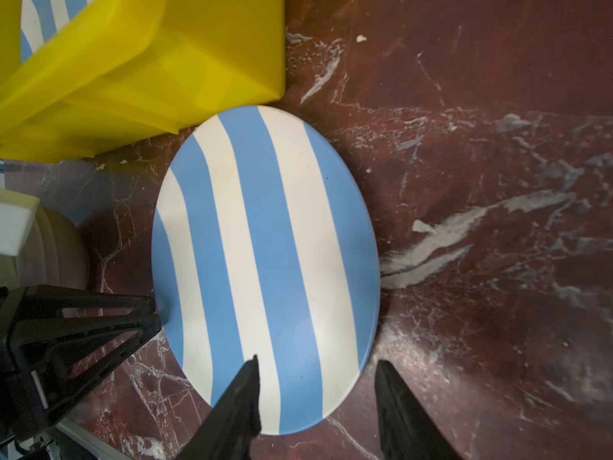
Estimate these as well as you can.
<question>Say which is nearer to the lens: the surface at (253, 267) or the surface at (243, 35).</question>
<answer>the surface at (243, 35)</answer>
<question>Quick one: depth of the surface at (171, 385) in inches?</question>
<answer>9.7 in</answer>
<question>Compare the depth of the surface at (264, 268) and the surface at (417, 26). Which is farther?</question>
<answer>the surface at (264, 268)</answer>
